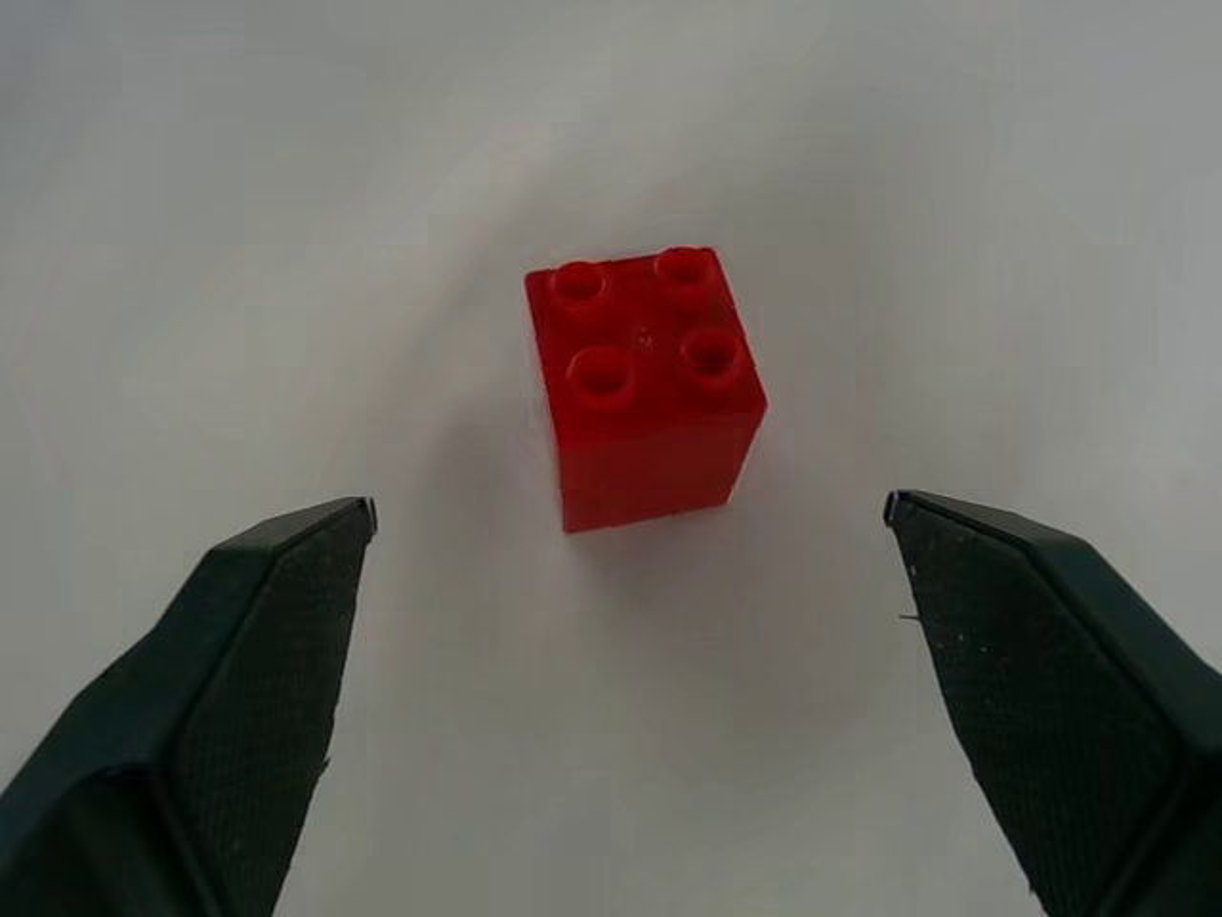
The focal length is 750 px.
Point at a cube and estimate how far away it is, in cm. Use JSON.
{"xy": [646, 384], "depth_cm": 11.3}
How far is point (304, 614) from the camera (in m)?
0.077
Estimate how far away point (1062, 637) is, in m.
0.067
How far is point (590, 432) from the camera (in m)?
0.110
